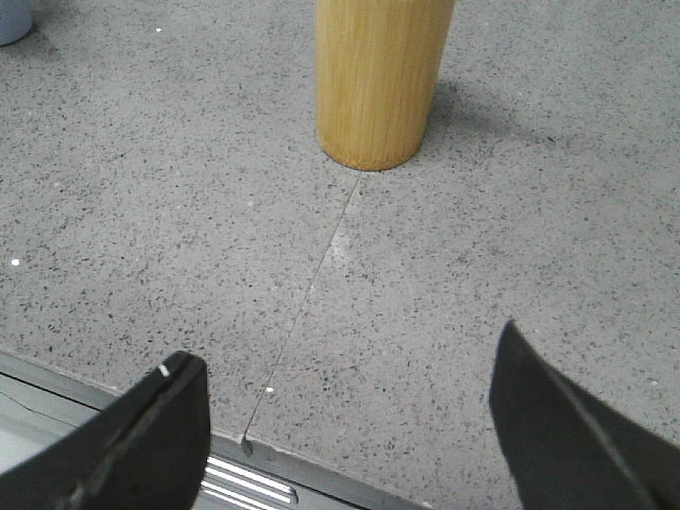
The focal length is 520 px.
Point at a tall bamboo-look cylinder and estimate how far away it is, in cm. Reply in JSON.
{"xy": [378, 47], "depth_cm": 28.8}
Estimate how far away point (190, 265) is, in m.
0.33
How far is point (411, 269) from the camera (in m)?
0.33
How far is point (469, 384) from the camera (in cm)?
28.7
